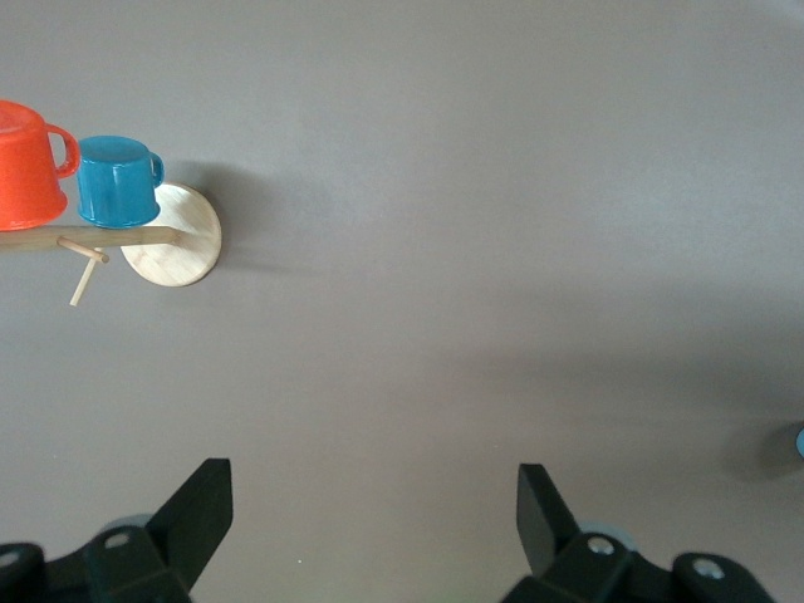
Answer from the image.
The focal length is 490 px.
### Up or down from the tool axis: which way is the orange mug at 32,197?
up

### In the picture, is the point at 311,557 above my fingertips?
no

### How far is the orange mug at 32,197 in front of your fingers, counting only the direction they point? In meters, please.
0.190

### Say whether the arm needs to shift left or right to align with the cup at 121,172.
left

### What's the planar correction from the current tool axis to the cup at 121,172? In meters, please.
0.263 to the left, 0.164 up

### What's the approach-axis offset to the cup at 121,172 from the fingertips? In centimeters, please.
31.3

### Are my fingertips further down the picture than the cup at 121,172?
yes

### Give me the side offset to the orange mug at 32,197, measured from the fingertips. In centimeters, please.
25.6 to the left

